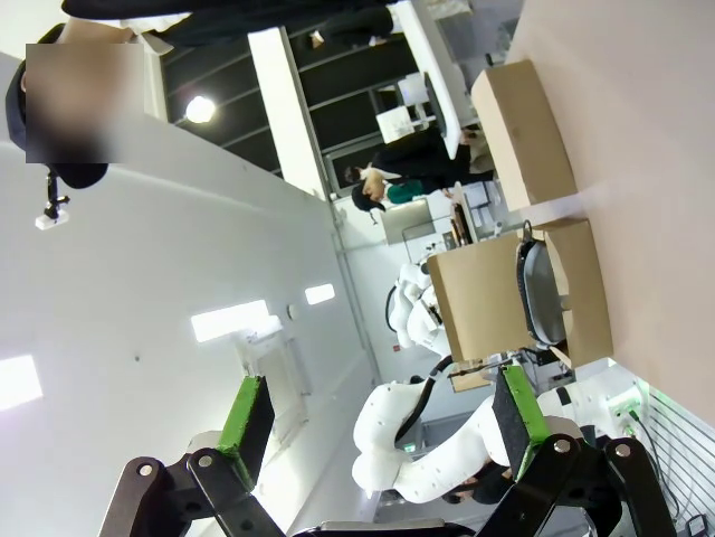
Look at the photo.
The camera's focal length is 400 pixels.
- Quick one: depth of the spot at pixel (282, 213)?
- The depth is 14.2 ft.
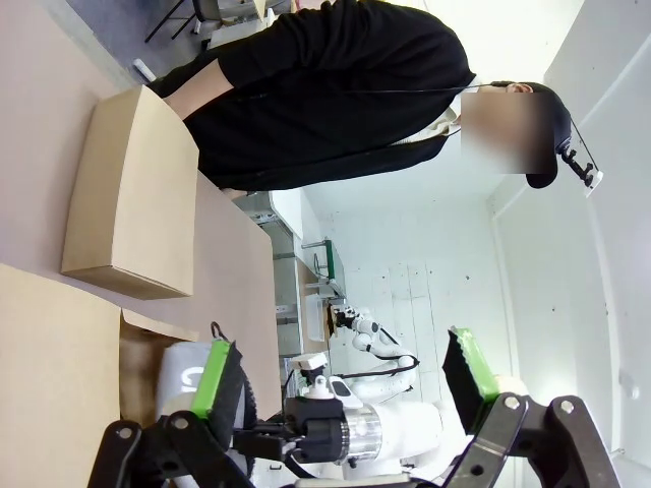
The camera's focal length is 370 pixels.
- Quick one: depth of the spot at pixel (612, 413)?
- The depth is 5.6 ft.
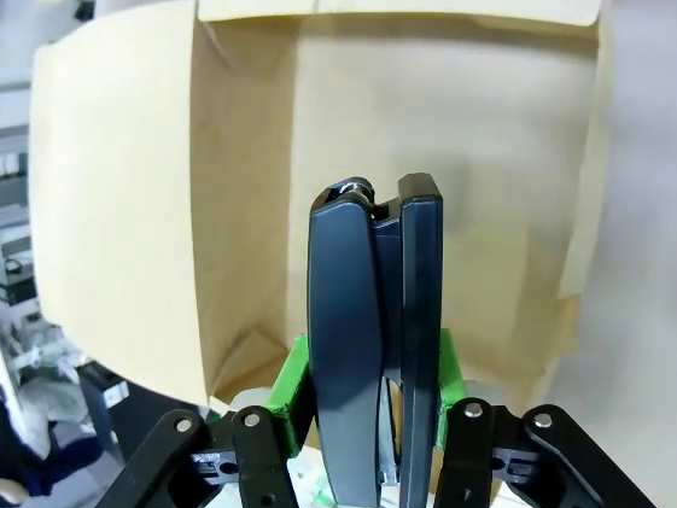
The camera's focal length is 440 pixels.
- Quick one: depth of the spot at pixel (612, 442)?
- The depth is 0.7 ft.
